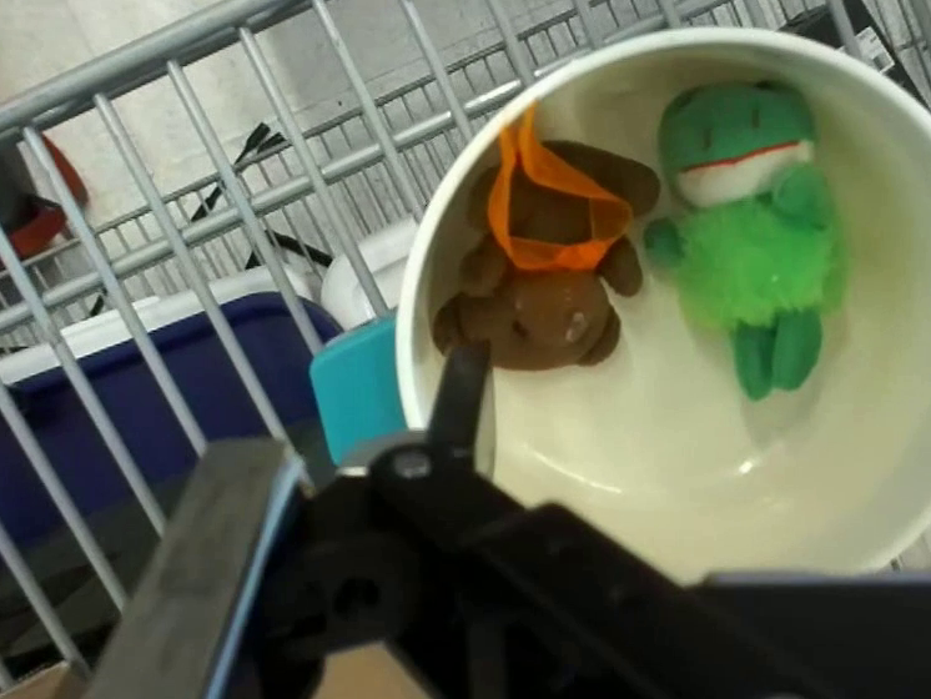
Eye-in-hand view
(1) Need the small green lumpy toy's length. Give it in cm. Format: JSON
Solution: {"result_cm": 7.2}
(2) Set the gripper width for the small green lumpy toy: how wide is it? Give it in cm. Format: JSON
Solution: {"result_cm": 4.3}
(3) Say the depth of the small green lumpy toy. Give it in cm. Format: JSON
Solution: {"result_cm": 20.4}
